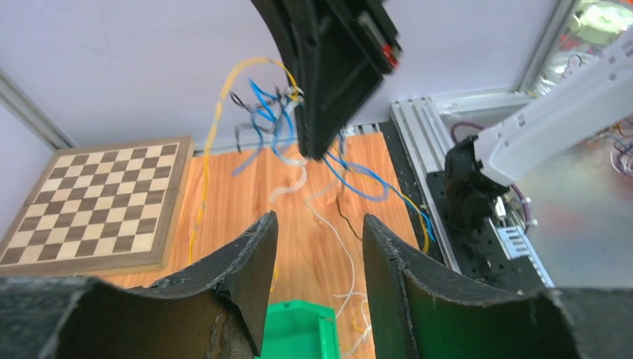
Input: Estimate the camera's range to the surface at <469, 143>. Give it in inches.
Output: Roughly 17.1 inches.
Input: Given the surface at <445, 38> and the surface at <386, 35>, return the one closer to the camera.
Output: The surface at <386, 35>.
Input: Tell me the distance from the viewpoint to the surface at <472, 242>. Give it in inches.
Output: Roughly 19.4 inches.
Input: Report the depth value at the surface at <334, 118>. Give it in inches.
Output: Roughly 9.4 inches.
